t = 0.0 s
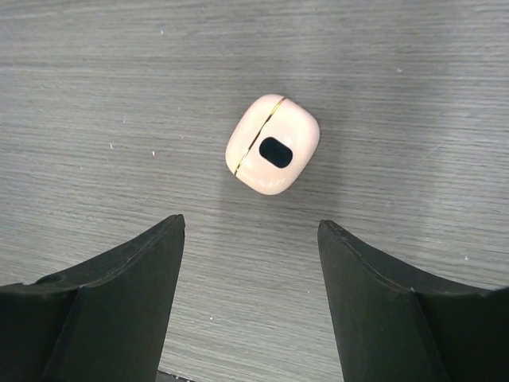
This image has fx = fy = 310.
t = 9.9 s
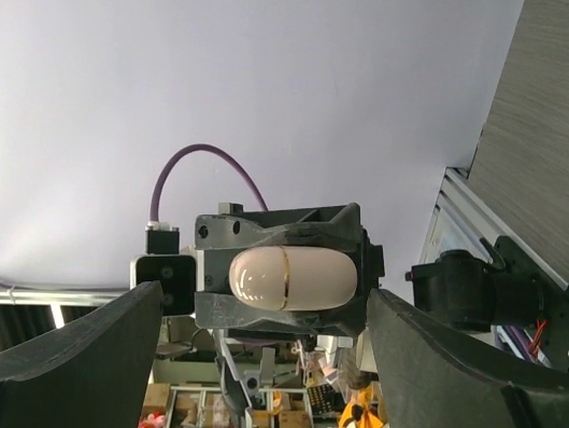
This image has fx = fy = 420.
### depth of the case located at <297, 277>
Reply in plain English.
15.4 cm.

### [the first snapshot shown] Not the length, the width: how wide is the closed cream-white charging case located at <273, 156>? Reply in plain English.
Close to 4.3 cm.

